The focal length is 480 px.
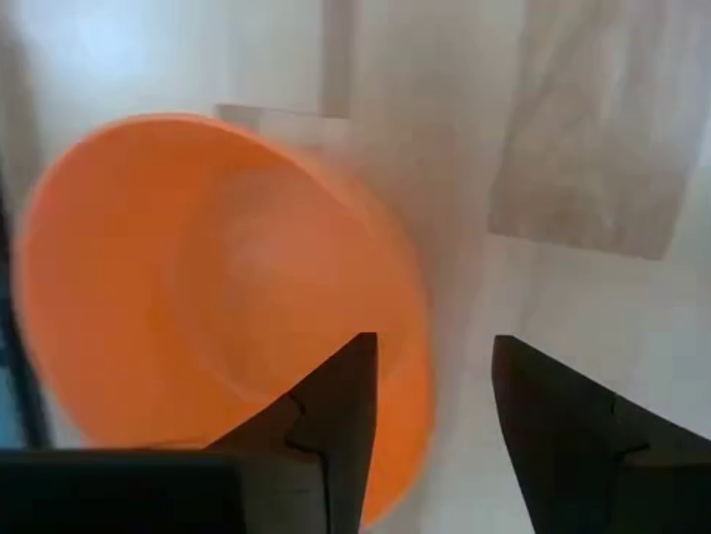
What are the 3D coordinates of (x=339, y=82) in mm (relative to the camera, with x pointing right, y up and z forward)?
(-4, 51, 135)

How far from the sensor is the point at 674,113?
107 millimetres

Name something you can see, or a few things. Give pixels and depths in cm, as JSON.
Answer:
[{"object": "red-orange mini bowl", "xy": [197, 282], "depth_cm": 17.3}]

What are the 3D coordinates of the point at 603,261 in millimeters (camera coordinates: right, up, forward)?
(66, 1, 123)

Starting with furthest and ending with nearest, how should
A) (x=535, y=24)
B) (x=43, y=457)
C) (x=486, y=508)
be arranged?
1. (x=486, y=508)
2. (x=535, y=24)
3. (x=43, y=457)

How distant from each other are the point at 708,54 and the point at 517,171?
0.158ft

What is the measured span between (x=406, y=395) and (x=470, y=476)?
0.042 m

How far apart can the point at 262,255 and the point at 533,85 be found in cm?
9.6

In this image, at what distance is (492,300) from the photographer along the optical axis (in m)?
0.138

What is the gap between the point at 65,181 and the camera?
0.138 m

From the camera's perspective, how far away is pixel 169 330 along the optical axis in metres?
0.177

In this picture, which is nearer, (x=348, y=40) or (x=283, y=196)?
(x=348, y=40)

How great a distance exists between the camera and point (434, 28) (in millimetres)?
121

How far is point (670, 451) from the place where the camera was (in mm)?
55

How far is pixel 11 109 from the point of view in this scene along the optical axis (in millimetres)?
183

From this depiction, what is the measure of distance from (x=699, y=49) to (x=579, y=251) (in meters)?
0.053

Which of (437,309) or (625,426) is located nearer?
(625,426)

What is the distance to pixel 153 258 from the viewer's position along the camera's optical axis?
0.167 metres
